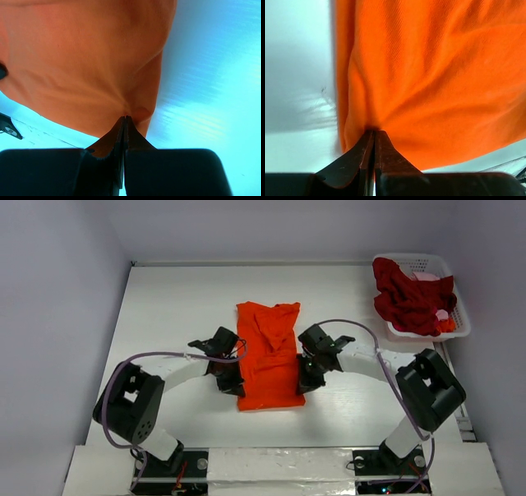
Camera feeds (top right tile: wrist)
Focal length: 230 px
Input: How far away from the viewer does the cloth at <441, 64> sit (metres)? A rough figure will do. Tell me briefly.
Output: Roughly 0.14 meters from the viewpoint.
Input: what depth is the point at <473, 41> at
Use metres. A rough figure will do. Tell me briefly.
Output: Maybe 0.14 meters.
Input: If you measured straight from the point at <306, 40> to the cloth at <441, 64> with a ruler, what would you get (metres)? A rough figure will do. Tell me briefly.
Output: Somewhere around 0.08 meters.
